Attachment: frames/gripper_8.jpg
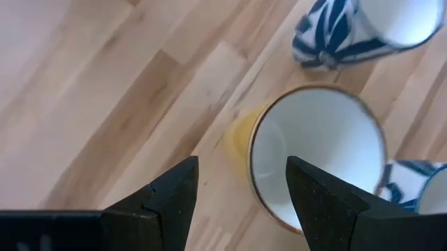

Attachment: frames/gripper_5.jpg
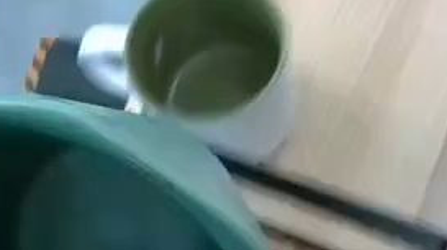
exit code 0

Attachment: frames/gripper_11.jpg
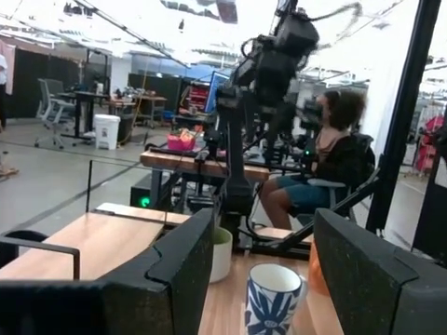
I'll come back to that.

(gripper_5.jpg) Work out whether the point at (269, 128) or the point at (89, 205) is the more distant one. the point at (269, 128)
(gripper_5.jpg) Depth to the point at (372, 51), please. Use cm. ~38.2 cm
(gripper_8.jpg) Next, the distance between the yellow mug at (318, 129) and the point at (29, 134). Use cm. ~24.5 cm
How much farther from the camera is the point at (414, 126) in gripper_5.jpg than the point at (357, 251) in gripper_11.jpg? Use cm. 28.2 cm
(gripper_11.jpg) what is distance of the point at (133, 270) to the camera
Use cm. ~6.3 cm
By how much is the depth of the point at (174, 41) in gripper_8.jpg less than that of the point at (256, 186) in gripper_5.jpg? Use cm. 12.4 cm
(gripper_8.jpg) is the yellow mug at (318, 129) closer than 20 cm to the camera yes
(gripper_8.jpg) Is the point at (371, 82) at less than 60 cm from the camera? yes
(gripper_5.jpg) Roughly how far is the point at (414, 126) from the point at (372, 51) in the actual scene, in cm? ~6.3 cm
